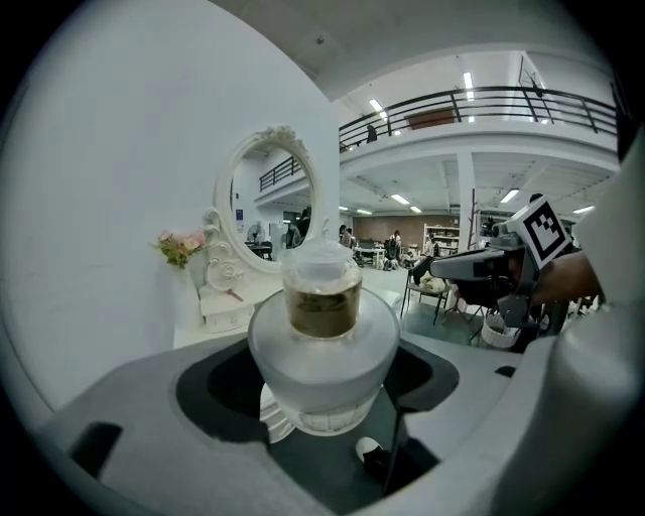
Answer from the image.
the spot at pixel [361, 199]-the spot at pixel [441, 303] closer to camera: the spot at pixel [441, 303]
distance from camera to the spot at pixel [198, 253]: 0.5 meters
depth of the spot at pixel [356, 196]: 4.4 meters
